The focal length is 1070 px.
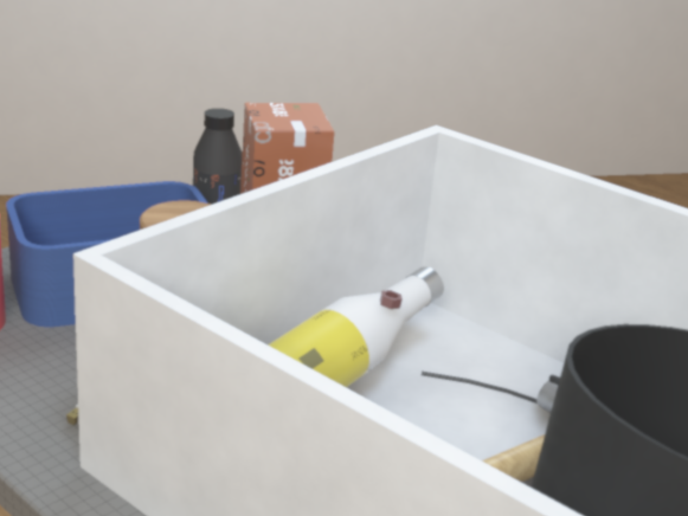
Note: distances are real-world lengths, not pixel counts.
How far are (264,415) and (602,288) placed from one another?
0.39 metres

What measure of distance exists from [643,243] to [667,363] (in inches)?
7.68

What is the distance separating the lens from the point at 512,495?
50.4 cm

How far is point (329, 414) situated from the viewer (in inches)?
22.40

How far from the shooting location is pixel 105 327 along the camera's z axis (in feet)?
2.25

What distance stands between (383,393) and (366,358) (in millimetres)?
64

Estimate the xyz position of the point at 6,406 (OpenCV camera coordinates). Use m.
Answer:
(-0.260, 0.115, 0.817)

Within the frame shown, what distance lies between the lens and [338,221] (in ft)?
2.89

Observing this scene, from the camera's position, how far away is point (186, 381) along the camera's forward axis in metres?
0.65

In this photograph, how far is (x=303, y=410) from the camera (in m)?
0.58

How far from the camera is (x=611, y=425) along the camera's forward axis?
53.4 centimetres

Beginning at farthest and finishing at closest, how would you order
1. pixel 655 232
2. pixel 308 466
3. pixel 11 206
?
pixel 11 206 > pixel 655 232 > pixel 308 466

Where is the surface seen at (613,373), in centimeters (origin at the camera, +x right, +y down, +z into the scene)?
(16.7, 7.1, 67.1)

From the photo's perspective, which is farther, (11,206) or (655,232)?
(11,206)

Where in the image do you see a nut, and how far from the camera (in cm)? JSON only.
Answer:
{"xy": [391, 300], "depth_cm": 83.9}

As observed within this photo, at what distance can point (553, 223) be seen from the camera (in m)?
0.91

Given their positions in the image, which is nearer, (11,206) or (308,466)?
(308,466)

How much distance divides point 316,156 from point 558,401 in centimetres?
36.4
